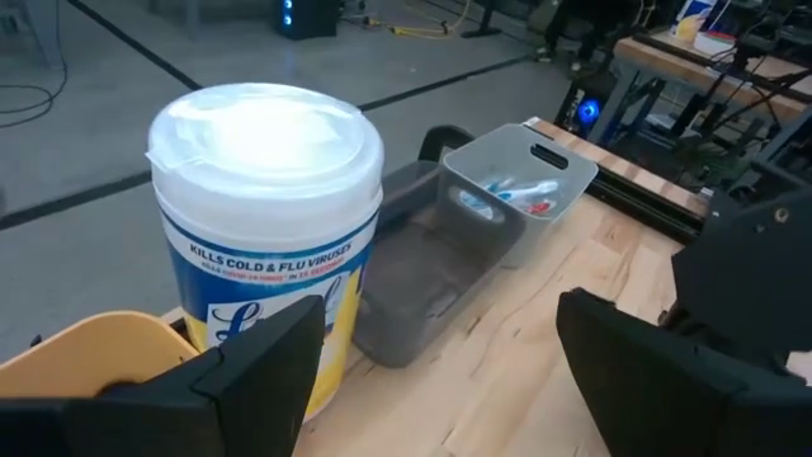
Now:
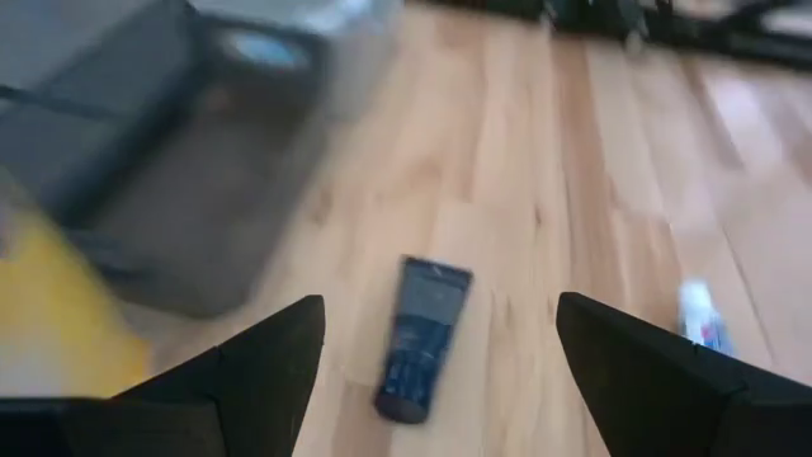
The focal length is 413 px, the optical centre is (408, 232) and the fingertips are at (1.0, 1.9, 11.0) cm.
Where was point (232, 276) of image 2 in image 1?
[410, 341]
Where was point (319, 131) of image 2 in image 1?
[494, 271]
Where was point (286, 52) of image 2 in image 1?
[491, 210]
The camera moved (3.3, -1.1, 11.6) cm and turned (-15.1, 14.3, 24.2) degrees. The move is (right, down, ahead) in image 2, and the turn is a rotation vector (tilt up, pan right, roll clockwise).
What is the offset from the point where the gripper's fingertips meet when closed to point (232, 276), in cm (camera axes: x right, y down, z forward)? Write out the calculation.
Same point in image 1: (410, 341)
Lens distortion: small
Without the rotation = (410, 341) rotated by (15.1, -14.3, -24.2) degrees = (331, 245)
Parallax in x = 331 - 232 = 99 px
Pixels from centre = 331 - 408 = -77 px
Depth = (focal length * move right - pixels from centre * move ahead) / parallax = (413 * 3.3 - (-77) * 11.6) / 99 = (1362.9 - (-893.2)) / 99 = 2256.1 / 99 = 22.8 cm
Right of the camera = (x - centre x) * depth / focal length = (232 - 408) * 22.8 / 413 = -9.7 cm
Down from the camera = (y - centre y) * depth / focal length = (276 - 232) * 22.8 / 413 = 2.4 cm
Offset = (right, down, depth) - fingertips = (-9.7, 2.4, 22.8) - (1.0, 1.9, 11.0) = (-10.7, 0.5, 11.8) cm
Would closing now pinch that exact spot? no
